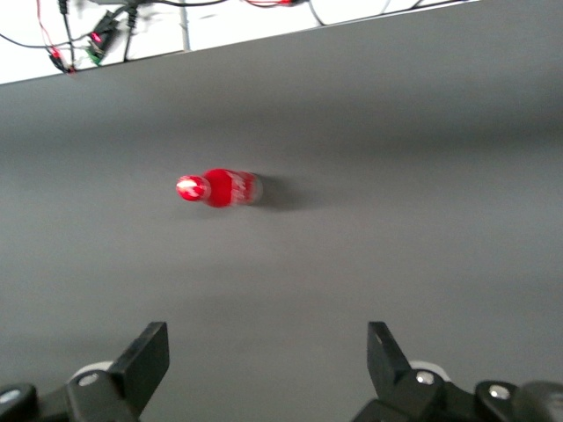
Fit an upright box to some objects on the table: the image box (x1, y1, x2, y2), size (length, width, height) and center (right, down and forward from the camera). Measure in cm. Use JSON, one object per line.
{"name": "red soda bottle", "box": [176, 169, 261, 207], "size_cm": [4.6, 4.3, 18.3], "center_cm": [-6.9, -2.9, 44.7]}

